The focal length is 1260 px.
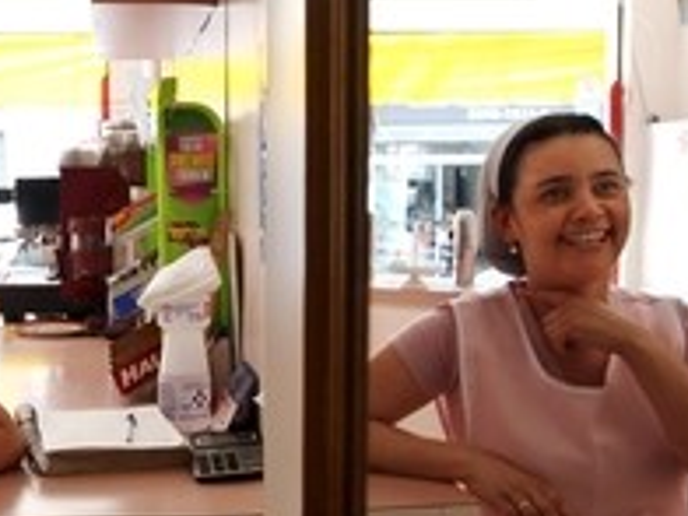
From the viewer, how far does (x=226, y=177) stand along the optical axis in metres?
2.57

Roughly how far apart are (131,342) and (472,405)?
62.4 inches

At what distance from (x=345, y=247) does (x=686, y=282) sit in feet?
1.28

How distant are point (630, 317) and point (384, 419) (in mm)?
320

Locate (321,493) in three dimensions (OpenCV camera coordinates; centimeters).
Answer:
(-2, 20, 107)

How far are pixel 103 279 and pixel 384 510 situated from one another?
2.77m

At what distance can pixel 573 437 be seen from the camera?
0.73m

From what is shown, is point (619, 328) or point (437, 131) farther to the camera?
point (437, 131)

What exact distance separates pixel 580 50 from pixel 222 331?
184 cm

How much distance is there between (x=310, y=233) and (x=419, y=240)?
15 centimetres

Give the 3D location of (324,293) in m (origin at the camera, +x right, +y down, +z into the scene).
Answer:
(-0.02, 0.03, 1.03)

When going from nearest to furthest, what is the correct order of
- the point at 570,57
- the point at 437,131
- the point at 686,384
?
the point at 686,384 < the point at 570,57 < the point at 437,131

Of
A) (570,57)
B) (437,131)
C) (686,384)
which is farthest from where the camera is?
(437,131)

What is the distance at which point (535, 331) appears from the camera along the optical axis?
74cm

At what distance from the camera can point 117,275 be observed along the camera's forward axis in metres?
3.26

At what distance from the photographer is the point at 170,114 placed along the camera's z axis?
2.65 metres

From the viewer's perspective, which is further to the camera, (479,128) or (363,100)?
(363,100)

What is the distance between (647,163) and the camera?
654 mm

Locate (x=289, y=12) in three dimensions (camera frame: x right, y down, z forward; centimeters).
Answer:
(-5, -22, 116)

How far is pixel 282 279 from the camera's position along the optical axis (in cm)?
122

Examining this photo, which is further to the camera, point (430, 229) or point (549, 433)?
point (430, 229)

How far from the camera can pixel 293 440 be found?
1168mm

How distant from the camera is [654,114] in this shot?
2.17 ft
